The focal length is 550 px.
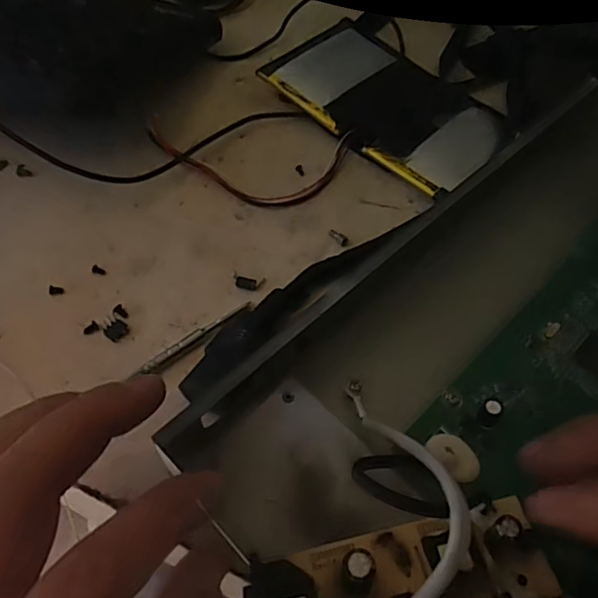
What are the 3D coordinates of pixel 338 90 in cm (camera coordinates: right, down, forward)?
(2.3, -12.2, 32.2)

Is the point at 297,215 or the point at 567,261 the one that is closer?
the point at 567,261

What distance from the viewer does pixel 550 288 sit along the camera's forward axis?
9.94 inches

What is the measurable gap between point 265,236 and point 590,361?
0.160m

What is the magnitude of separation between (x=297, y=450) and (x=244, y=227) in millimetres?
120

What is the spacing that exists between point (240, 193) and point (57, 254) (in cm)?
9.7

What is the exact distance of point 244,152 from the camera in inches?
12.33

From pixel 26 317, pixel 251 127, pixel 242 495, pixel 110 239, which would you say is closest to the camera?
pixel 242 495

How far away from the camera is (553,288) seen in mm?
253

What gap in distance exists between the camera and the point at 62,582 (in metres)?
0.123

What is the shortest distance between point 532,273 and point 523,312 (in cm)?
2.3

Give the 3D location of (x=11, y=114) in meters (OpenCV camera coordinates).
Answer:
(-0.142, -0.091, 0.272)

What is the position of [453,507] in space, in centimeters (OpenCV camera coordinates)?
(4.6, 6.2, 16.2)

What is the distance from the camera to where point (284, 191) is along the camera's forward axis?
0.297 metres

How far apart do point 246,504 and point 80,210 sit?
0.176 metres

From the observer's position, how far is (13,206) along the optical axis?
28.6 centimetres

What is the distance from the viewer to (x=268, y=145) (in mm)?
317

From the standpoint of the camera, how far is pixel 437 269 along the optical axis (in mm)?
257

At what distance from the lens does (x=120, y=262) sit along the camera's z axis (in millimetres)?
268

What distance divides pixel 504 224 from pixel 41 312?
227mm

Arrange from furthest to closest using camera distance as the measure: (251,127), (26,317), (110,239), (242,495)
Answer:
1. (251,127)
2. (110,239)
3. (26,317)
4. (242,495)

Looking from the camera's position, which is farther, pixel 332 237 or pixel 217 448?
pixel 332 237

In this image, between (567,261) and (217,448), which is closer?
(217,448)
